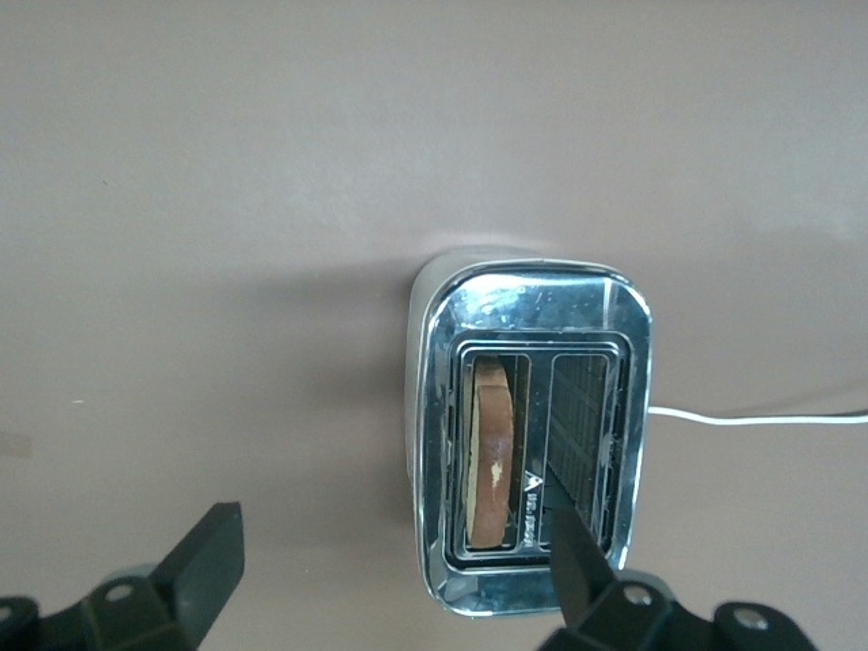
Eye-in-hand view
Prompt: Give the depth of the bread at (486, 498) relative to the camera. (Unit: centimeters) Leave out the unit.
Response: 30.6

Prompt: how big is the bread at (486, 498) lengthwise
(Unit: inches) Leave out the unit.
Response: 4.6

